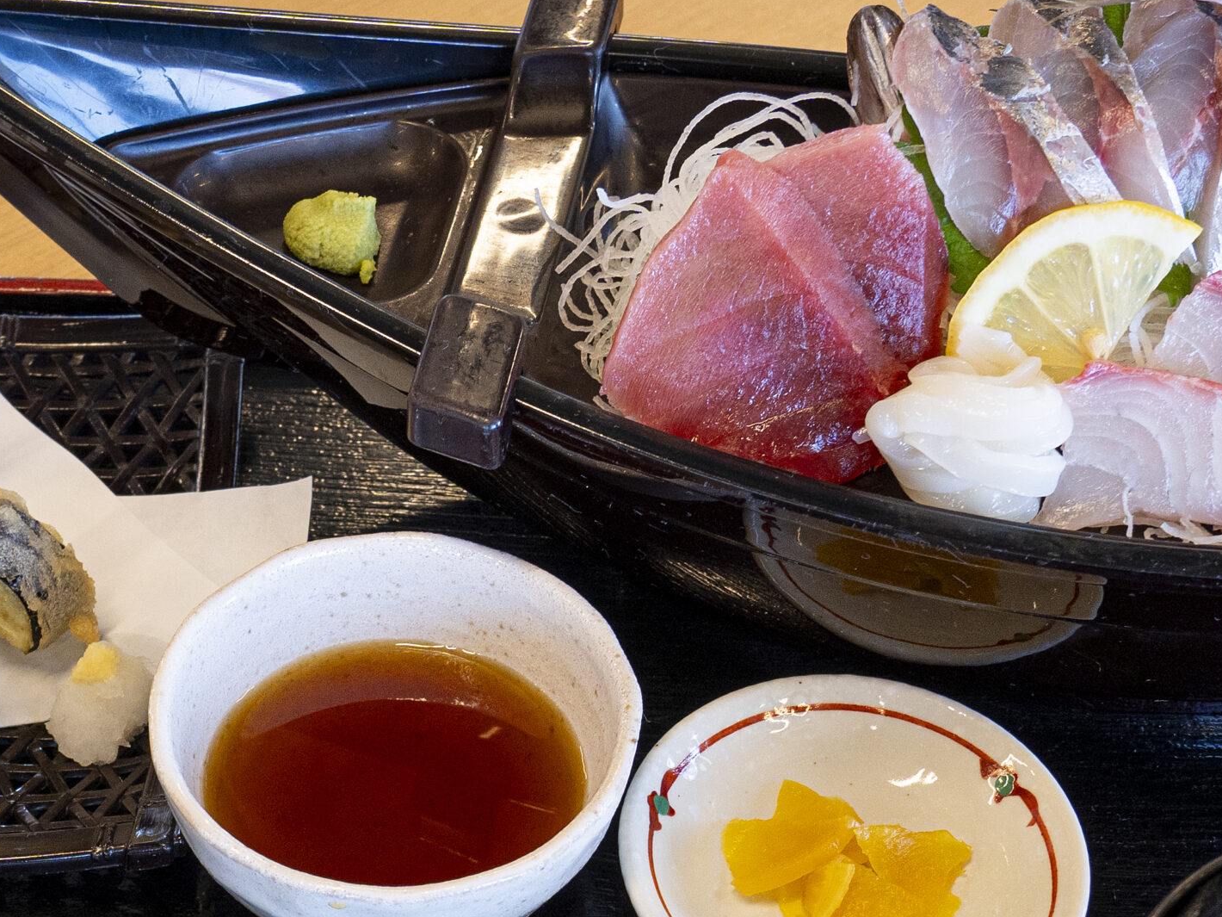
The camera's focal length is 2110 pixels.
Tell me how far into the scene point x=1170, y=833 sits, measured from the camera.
0.448 m

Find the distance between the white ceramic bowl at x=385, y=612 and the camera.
0.452 m

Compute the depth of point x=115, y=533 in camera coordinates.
0.484 m

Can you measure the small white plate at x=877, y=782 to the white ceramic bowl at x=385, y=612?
0.111 m

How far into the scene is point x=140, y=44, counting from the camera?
0.491 m

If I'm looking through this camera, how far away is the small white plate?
0.449 m

